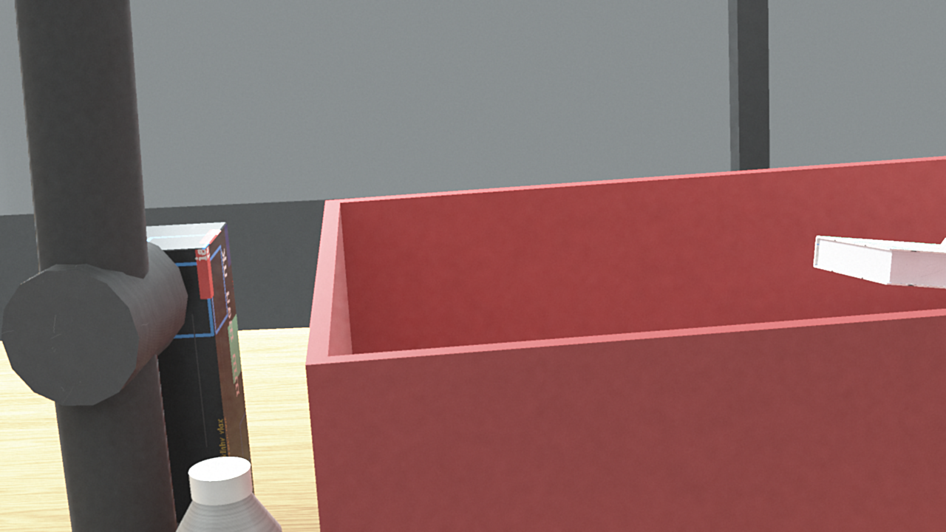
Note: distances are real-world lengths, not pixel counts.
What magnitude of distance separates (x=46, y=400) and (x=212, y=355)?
406 millimetres

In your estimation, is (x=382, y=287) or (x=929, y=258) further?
(x=382, y=287)

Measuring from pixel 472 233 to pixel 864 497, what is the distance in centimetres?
42.9

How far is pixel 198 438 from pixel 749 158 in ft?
7.240

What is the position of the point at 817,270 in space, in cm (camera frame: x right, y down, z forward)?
(26.3, 0.4, 113.1)

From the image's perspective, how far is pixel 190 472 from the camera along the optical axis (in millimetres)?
727

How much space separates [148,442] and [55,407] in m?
0.054

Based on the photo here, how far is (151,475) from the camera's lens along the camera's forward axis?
807 millimetres

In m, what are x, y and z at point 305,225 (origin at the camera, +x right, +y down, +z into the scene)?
(-0.577, -0.139, 5.093)

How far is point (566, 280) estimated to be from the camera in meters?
1.118

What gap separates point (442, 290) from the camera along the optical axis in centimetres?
111.3

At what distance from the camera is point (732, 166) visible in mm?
3063

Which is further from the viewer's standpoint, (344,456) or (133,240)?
(133,240)

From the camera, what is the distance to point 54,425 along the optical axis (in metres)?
1.161

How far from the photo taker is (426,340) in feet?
3.681

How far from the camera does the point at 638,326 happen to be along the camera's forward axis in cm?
113.1

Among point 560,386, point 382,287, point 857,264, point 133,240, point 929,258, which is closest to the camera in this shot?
point 560,386

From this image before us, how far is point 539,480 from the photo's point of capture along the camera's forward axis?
2.419ft

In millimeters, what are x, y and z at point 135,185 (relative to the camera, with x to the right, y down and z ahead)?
(-177, -42, 775)

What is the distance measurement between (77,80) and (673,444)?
13.79 inches

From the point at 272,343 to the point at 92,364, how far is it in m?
0.575

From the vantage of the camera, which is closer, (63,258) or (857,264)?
(63,258)

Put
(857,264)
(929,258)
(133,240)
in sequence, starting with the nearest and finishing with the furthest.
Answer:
(133,240), (929,258), (857,264)
